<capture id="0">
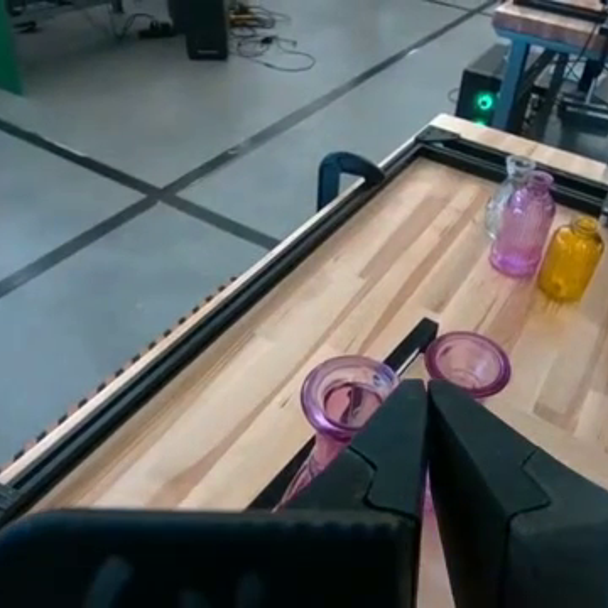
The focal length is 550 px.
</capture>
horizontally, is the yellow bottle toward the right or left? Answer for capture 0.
right
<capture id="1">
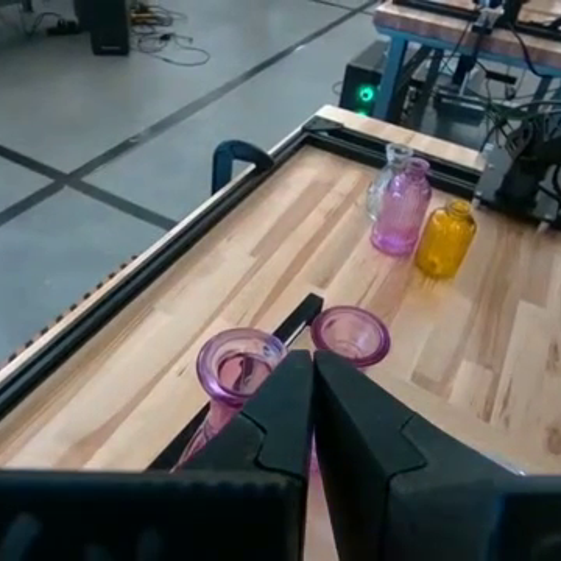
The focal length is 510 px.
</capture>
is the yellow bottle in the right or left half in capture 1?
right
